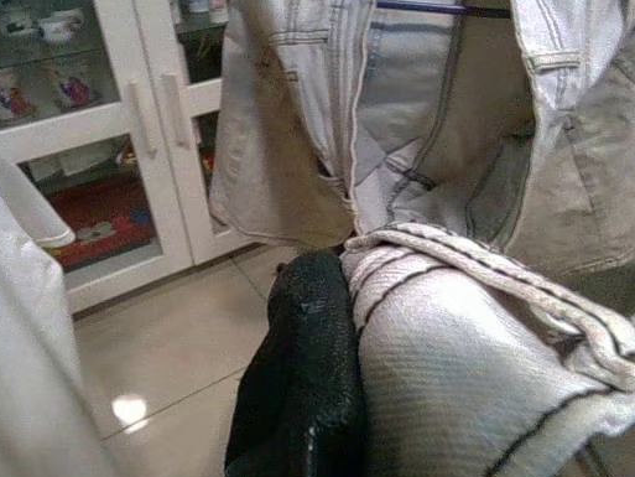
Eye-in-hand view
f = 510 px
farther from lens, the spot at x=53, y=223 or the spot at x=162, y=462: spot at x=162, y=462
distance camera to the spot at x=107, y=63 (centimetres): 94
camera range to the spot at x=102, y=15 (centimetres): 84
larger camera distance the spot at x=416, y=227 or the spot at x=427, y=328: spot at x=416, y=227
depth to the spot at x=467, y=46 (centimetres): 45
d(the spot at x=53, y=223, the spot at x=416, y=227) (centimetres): 53
